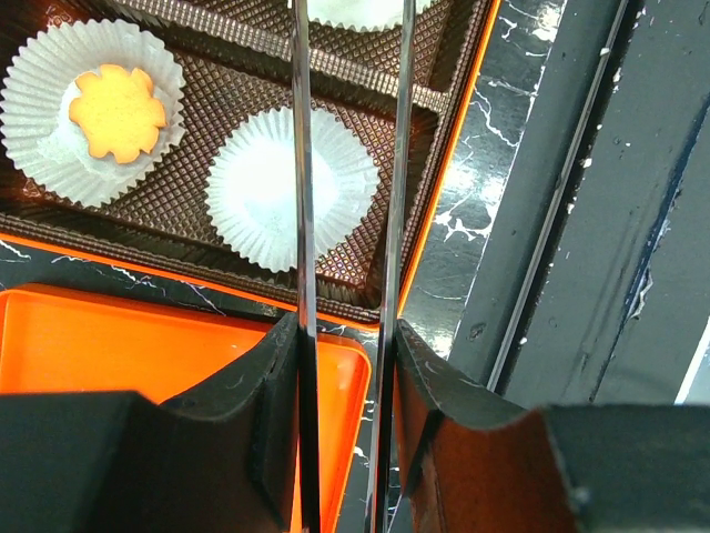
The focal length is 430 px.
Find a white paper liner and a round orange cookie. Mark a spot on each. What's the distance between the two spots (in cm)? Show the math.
White paper liner: at (48, 147), depth ≈ 19.9 cm
Round orange cookie: at (117, 111), depth ≈ 20.0 cm
Difference across the image ≈ 3.6 cm
Depth difference = 20.0 − 19.9 = 0.1 cm
Distance = √(difference across the image² + depth difference²) = √(3.6² + 0.1²) = 3.6 cm
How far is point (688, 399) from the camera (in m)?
0.290
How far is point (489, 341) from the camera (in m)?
0.280
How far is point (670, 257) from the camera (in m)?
0.268
